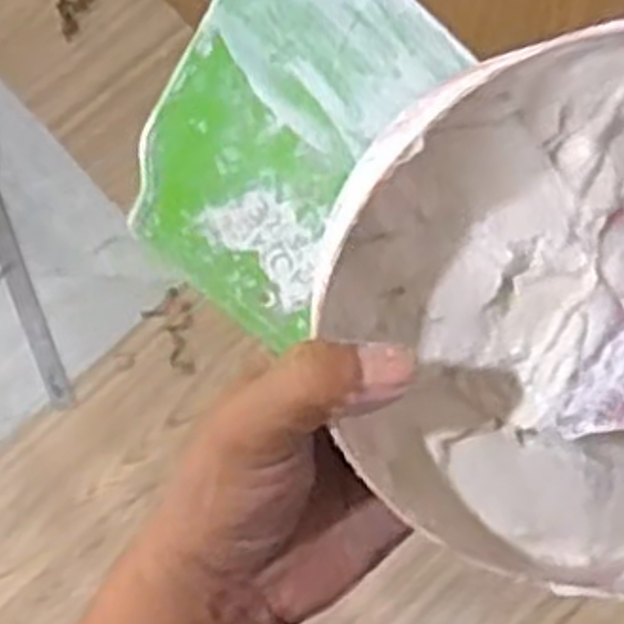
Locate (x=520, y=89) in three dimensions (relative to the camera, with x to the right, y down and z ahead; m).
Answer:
(0.075, -0.080, 0.432)

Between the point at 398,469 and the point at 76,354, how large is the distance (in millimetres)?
1051

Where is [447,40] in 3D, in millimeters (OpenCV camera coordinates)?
(49, -99, 432)

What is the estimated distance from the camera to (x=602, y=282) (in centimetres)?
42.6

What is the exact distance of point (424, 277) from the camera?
42.8cm

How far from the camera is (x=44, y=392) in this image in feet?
4.648

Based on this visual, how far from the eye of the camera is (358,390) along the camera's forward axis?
14.27 inches

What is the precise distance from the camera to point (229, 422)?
0.375 m

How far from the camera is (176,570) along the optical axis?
15.56 inches

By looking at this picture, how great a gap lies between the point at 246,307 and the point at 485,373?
90mm

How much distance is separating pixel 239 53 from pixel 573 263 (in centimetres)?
14.1

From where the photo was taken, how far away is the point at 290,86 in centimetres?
41.8

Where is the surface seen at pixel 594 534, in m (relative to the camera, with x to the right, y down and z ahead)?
(0.104, 0.082, 0.445)

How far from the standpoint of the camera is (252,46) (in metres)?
0.413

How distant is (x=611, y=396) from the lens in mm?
400

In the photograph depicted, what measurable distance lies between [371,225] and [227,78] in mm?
72
